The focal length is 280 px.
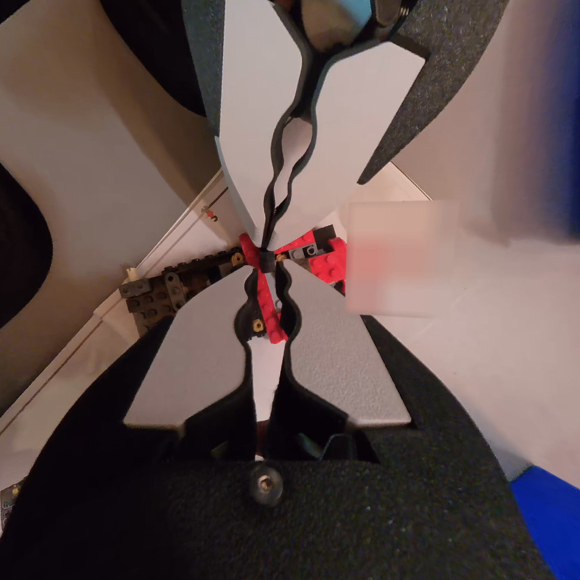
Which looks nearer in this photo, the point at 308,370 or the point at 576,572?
the point at 308,370

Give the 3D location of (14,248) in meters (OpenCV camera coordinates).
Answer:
(-0.151, -0.023, 0.145)

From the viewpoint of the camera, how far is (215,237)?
17.3cm

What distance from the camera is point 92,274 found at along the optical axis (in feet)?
0.543

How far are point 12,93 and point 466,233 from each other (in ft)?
0.943

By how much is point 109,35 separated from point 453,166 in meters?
0.222

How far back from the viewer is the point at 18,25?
0.150 metres

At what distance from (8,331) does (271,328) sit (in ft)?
0.524

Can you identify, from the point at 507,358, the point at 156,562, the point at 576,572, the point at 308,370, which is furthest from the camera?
the point at 507,358

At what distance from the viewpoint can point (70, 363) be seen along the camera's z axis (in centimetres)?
16.6

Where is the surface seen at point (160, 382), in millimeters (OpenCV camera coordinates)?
(-33, 24, 70)

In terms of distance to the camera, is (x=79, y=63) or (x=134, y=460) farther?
(x=79, y=63)

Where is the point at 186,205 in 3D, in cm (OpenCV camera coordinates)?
(-6.4, -5.2, 17.0)

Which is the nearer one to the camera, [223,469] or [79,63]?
[223,469]

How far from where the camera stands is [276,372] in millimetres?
184

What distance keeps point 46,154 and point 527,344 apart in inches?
12.93

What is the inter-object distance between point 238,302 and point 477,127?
0.644ft

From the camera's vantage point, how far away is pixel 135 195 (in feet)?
0.544

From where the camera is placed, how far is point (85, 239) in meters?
0.164

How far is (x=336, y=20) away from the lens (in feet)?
0.321

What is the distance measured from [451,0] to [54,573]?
14.5 centimetres

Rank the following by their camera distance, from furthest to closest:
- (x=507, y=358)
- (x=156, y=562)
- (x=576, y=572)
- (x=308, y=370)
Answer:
(x=507, y=358) → (x=576, y=572) → (x=308, y=370) → (x=156, y=562)

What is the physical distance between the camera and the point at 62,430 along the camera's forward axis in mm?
59
